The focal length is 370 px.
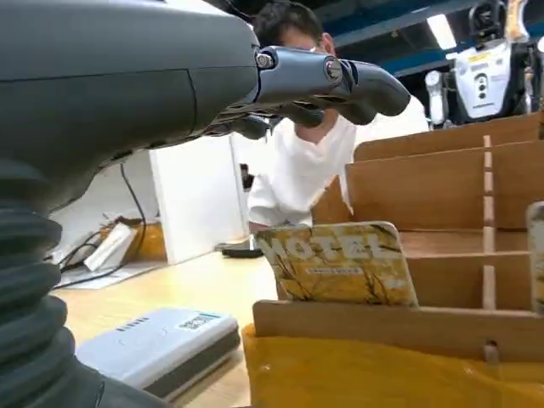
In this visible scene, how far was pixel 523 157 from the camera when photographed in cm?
19.3

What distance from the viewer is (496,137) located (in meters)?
0.223

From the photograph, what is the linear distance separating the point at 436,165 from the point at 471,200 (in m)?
0.030

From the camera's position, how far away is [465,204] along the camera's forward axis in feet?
0.714

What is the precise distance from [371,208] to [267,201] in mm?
830

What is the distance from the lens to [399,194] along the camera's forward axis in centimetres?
24.1

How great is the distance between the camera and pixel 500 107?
1749 mm

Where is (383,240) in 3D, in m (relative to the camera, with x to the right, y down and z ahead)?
(0.036, 0.011, 0.114)

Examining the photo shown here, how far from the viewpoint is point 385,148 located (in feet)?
0.866

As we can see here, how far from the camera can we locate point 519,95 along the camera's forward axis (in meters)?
1.739

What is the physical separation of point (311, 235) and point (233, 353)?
165mm

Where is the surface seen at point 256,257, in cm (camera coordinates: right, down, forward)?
(-2.4, 8.5, 59.6)

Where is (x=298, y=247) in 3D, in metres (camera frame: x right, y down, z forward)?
(0.010, 0.016, 0.132)

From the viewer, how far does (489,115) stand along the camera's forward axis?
5.860 feet

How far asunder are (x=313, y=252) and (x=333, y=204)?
4.63 inches

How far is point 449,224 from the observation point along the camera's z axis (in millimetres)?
226
